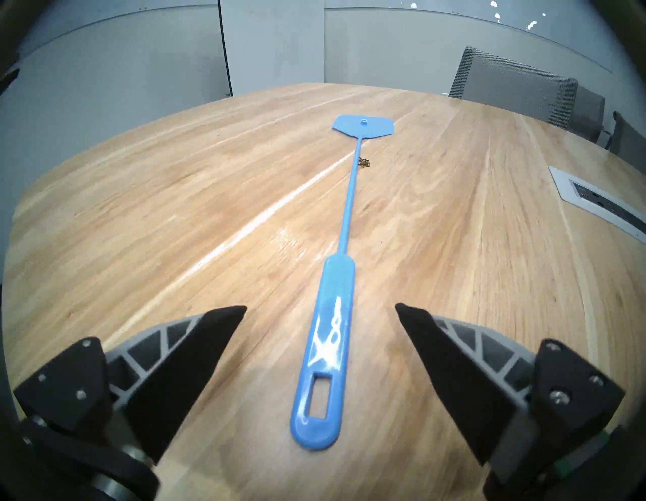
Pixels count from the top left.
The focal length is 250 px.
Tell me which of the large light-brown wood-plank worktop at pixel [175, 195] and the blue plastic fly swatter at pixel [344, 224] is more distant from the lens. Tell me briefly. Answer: It's the large light-brown wood-plank worktop.
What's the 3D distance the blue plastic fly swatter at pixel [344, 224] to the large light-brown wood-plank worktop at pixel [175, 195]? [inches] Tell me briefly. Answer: Around 7.2 inches, point to point.
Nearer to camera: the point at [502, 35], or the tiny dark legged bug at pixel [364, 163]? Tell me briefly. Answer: Going with the tiny dark legged bug at pixel [364, 163].
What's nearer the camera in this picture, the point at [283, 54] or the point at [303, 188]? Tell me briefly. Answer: The point at [303, 188] is closer to the camera.
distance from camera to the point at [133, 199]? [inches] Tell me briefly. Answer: Its depth is about 9.7 inches.
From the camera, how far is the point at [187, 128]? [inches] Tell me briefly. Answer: The depth is 17.2 inches.
